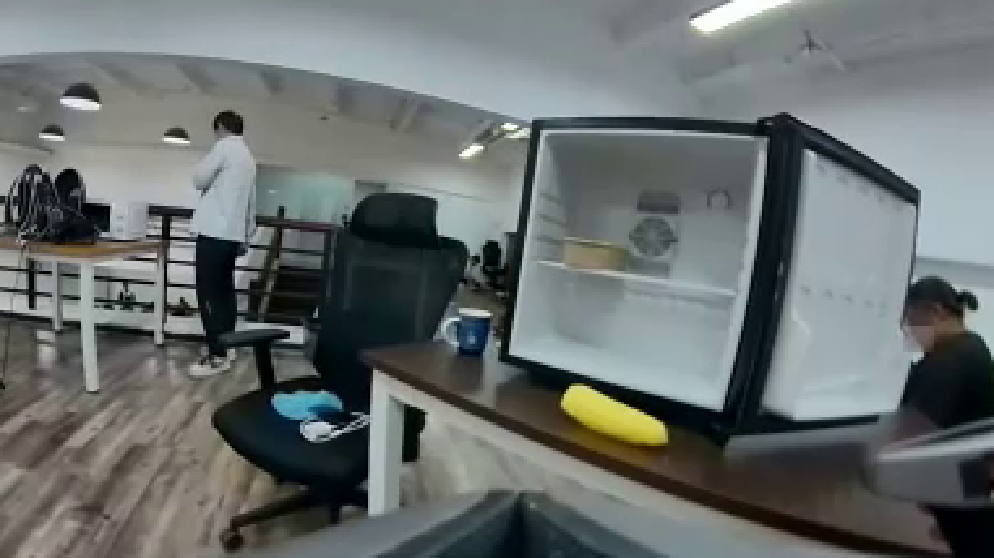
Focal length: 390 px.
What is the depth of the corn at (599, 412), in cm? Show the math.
Real size ≈ 15.4 cm
Edges: (565, 396), (664, 443)
Size in the image = √((664 - 565)² + (443 - 396)²) = 110 px
Distance from the camera = focal length × real size / size in the image = 390 × 15.4 / 110 = 54.6 cm
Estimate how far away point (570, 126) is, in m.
0.660
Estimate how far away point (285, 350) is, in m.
2.832
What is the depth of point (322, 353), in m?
1.310
